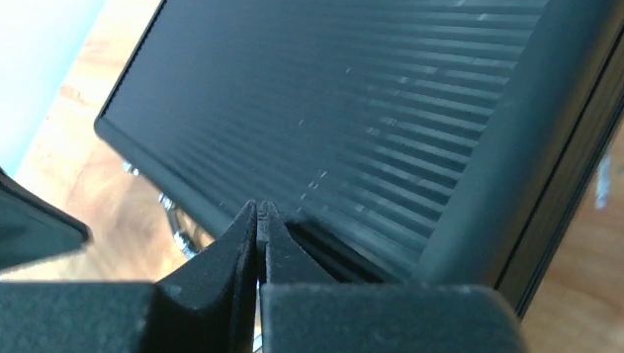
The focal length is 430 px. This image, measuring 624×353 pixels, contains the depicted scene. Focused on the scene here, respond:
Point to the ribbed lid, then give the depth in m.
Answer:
(378, 70), 0.155 m

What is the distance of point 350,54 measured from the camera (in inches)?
6.59

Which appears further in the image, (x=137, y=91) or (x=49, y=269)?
(x=49, y=269)

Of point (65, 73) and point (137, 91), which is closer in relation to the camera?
point (137, 91)

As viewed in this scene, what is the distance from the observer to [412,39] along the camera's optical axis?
0.150m

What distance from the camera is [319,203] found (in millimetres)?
149

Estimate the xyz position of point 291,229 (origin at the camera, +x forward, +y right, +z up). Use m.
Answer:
(0.151, -0.008, -0.019)

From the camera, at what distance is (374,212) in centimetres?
13.4

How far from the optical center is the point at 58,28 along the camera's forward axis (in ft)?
2.138

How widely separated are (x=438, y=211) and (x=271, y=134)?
0.081m

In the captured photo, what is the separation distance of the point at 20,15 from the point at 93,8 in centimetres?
11.1

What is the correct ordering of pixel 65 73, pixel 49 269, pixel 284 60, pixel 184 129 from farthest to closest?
pixel 65 73 → pixel 49 269 → pixel 184 129 → pixel 284 60

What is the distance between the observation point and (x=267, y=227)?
11.6 centimetres

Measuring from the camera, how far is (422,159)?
0.429ft

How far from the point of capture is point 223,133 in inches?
7.88

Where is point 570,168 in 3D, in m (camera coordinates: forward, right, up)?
(0.125, 0.072, 0.002)

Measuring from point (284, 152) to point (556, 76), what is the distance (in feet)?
0.309

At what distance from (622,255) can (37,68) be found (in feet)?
2.508
